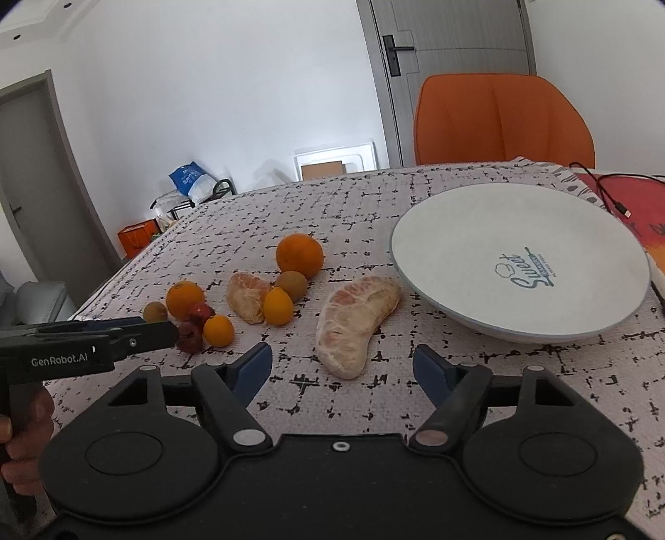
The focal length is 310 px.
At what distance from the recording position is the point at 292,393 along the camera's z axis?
7.11 inches

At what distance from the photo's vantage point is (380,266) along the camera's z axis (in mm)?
271

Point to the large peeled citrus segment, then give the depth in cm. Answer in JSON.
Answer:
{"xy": [355, 320], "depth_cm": 20.5}

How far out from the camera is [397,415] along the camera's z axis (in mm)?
154

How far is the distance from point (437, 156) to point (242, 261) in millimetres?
495

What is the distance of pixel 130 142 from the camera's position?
1.813 metres

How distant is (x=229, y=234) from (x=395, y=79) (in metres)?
1.425

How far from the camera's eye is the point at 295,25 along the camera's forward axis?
1266 millimetres

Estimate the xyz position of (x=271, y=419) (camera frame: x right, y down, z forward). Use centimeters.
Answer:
(-4.2, 8.6, 16.7)

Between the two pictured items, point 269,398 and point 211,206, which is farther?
point 211,206

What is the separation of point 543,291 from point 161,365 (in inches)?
12.17

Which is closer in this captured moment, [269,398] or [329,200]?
[269,398]

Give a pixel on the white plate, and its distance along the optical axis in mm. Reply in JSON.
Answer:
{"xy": [520, 254], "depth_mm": 235}

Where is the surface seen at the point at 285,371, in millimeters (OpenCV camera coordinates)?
(-37, 64, 197)

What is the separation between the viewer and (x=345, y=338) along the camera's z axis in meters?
0.192

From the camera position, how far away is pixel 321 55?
1.360 metres

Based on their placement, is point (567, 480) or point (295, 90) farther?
point (295, 90)

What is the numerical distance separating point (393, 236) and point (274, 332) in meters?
0.116

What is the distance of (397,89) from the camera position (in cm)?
139.8
